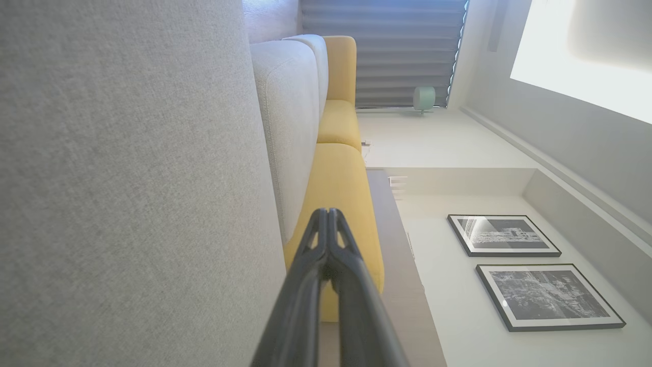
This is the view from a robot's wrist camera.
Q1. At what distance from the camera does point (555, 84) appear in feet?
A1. Roughly 6.6 feet.

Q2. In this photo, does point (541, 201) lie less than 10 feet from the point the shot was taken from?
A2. Yes.

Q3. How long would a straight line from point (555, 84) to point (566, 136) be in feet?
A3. Roughly 1.6 feet.

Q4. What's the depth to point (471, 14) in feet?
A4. Roughly 9.9 feet.

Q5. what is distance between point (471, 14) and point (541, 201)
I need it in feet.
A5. Roughly 8.5 feet.

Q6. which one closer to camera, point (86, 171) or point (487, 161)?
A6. Point (86, 171).

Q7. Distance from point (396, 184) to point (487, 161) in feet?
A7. Roughly 2.7 feet.

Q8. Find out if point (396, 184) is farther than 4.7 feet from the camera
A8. Yes.

